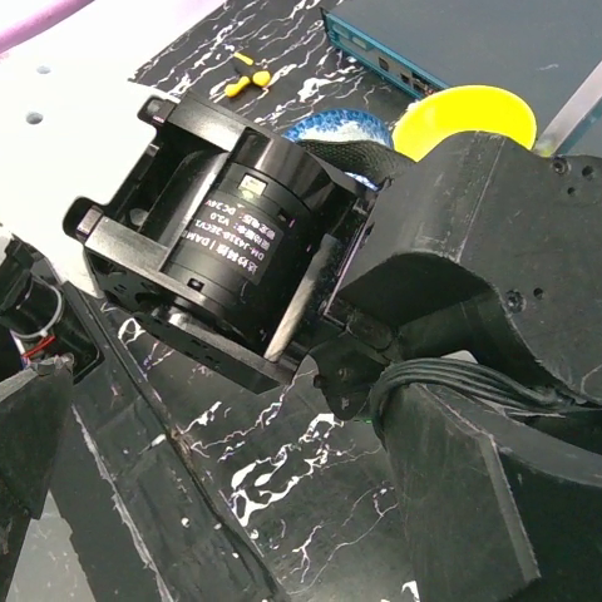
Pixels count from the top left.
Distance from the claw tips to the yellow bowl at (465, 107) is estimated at 0.43 m.
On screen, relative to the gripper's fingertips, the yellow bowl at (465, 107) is higher.
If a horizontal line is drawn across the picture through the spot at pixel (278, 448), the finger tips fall above it.
